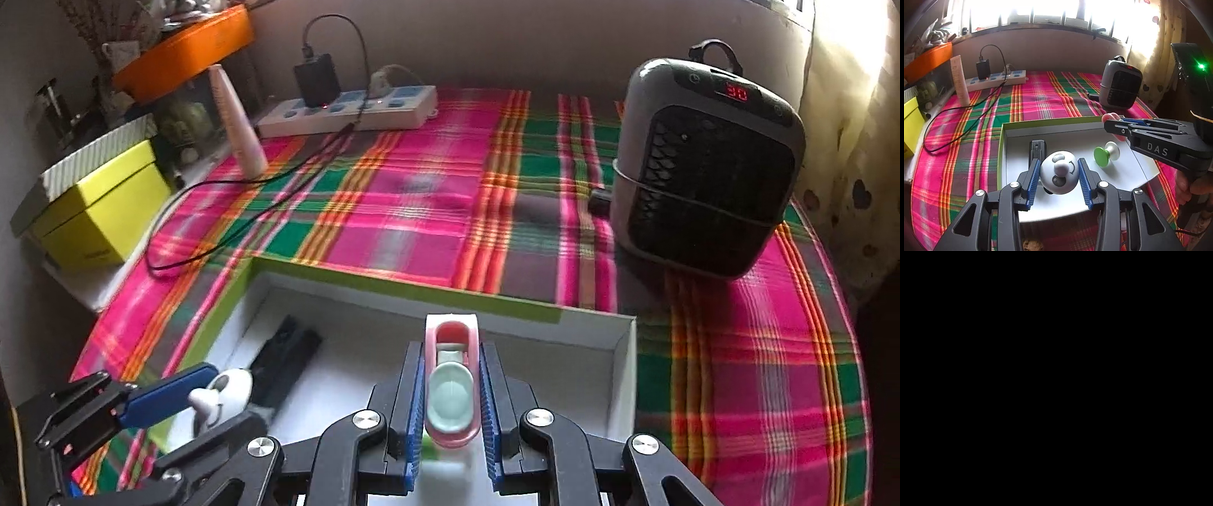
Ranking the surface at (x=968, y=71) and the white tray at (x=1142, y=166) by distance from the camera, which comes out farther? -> surface at (x=968, y=71)
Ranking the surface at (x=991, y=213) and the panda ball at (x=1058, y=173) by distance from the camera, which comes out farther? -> panda ball at (x=1058, y=173)
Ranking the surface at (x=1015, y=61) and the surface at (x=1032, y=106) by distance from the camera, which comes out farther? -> surface at (x=1015, y=61)
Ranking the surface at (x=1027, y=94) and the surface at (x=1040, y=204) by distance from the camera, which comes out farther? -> surface at (x=1027, y=94)
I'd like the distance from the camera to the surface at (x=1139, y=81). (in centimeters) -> 24.0
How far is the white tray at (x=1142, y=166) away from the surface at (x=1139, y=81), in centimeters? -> 21.5
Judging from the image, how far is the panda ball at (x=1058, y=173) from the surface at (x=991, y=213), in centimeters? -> 6.8
